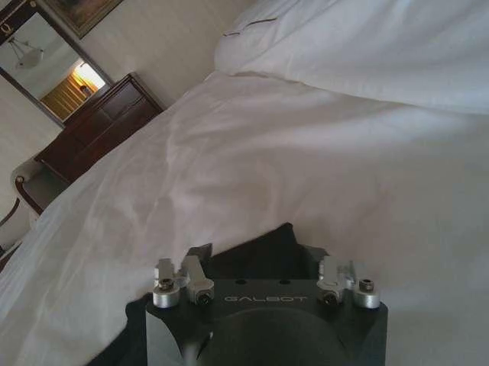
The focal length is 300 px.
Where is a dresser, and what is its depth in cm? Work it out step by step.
Location: (111, 117)
Edges: (47, 167), (146, 89)
Size in the image = √((146 − 47)² + (167 − 89)²) = 126 px
True size ≈ 118.0 cm
Depth = focal length × true size / size in the image = 300 × 118.0 / 126 = 281.0 cm
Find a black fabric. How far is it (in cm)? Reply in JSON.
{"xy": [273, 245], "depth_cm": 23.1}
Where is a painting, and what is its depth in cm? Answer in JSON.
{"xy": [82, 14], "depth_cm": 277.1}
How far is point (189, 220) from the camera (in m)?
0.375
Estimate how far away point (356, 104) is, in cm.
32.5
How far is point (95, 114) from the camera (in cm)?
270.0
